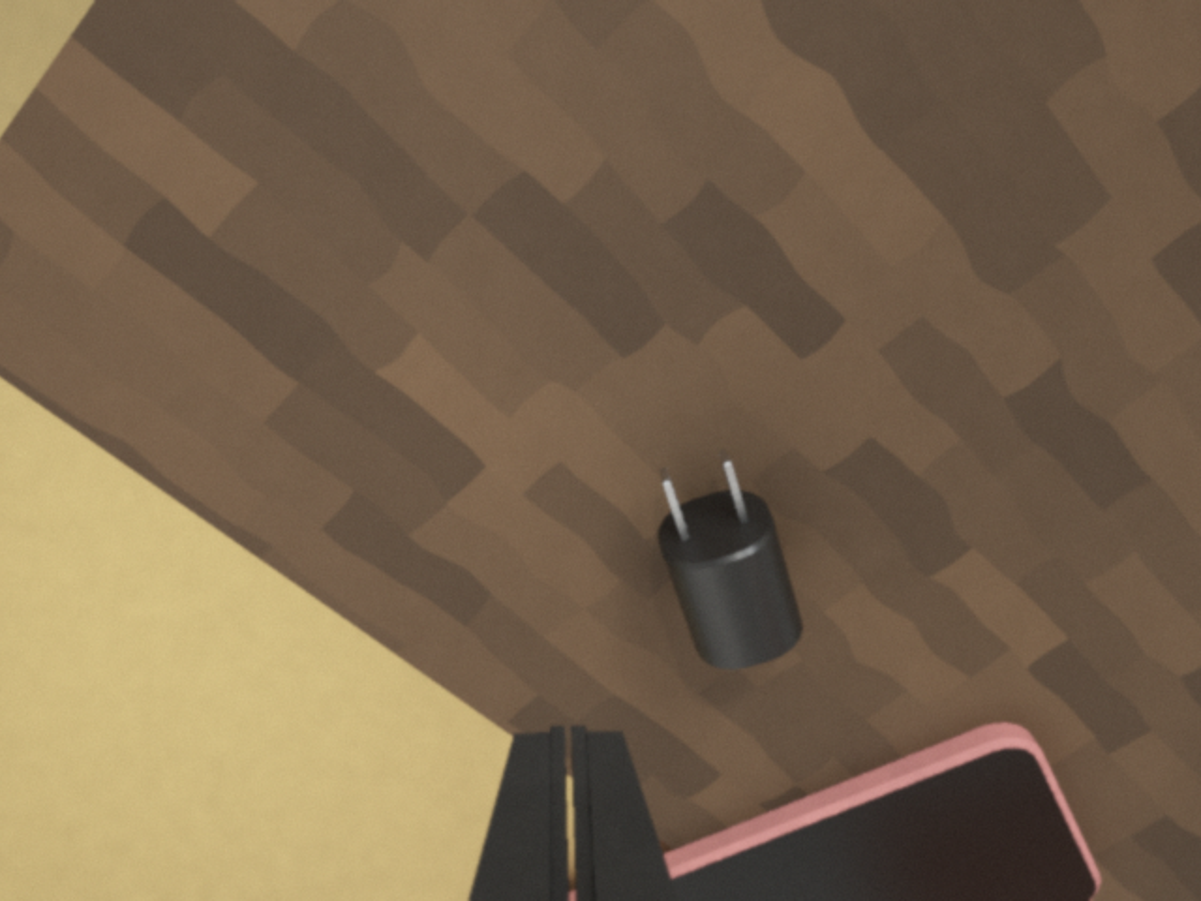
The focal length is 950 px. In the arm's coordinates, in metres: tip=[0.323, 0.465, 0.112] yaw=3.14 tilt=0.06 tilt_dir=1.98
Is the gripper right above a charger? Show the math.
Charger: pixel (730, 575)
Where the gripper would land: (550, 465)
Error right in the image ~ 0.035 m
Error up in the image ~ -0.013 m
Image right, in the arm's axes = (cos(yaw), sin(yaw)) = (cos(3.14), sin(3.14)) = (-1.000, 0.002)
Image up, in the arm's axes = (-sin(yaw), cos(yaw)) = (-0.002, -1.000)
Move = error right * image right + error up * image up = 0.035 * (-1.000, 0.002) + (-0.013) * (-0.002, -1.000) = (-0.035, 0.013) m
Goal = tip + move = (0.323, 0.465) + (-0.035, 0.013) = (0.288, 0.478) m
Distance to move = sqrt((-0.035)**2 + 0.013**2) = 0.037 m
Lined up (within 0.02 m)? 0.037 >= 0.02, so no
